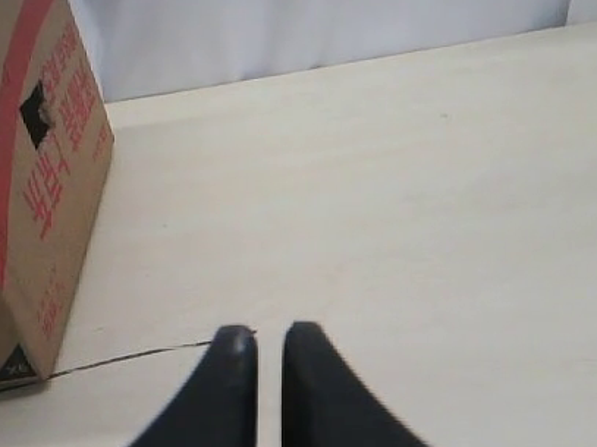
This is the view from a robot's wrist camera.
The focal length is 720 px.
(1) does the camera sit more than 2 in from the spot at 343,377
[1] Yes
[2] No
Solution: 1
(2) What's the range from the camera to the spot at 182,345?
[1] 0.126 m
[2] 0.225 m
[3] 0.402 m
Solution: 3
